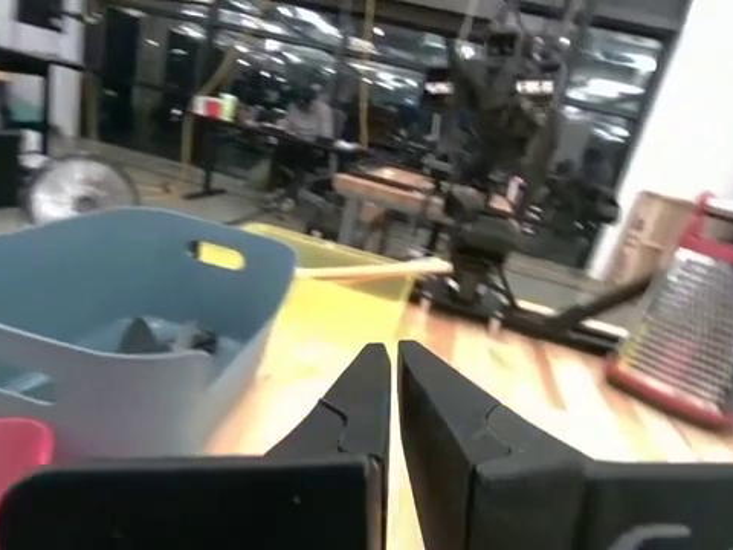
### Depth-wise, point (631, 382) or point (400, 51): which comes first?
point (631, 382)

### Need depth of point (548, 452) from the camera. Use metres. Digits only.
0.06

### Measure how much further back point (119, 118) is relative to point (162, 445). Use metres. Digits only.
4.52

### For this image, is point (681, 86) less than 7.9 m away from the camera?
Yes.

